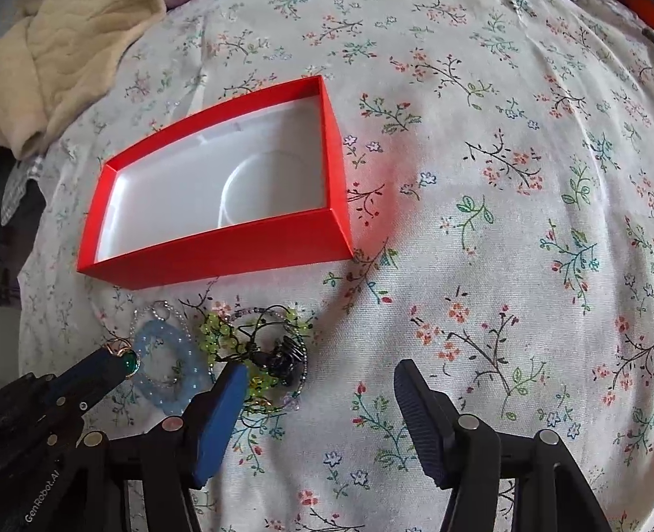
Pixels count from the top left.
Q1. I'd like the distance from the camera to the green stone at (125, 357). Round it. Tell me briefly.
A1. 14cm, roughly.

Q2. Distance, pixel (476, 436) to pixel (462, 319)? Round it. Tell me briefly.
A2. About 8cm, straight-line.

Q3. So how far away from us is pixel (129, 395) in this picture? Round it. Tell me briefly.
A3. Close to 18cm.

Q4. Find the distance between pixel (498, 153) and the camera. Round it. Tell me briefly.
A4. 16cm.

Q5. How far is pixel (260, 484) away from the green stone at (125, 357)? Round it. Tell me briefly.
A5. Around 11cm, point to point.

